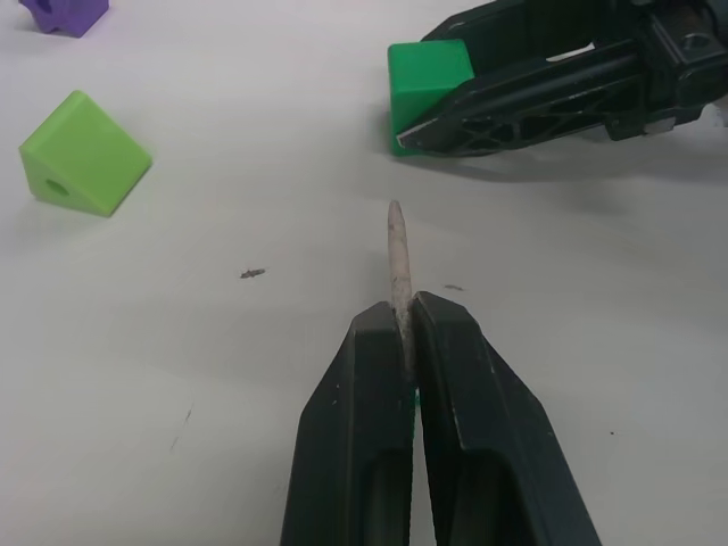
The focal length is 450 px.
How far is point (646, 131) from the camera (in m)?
0.142
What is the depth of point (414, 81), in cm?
14.2
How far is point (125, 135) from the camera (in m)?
0.161
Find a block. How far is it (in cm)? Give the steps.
Position in the image: (82, 162)
Endpoints: (45, 201), (117, 126)
Span in pixels = sqrt((117 - 45)^2 + (201 - 126)^2) = 104 px
Real span: about 3.8 cm
Depth = focal length * real span / span in pixels = 450 * 3.8 / 104 = 16.4 cm
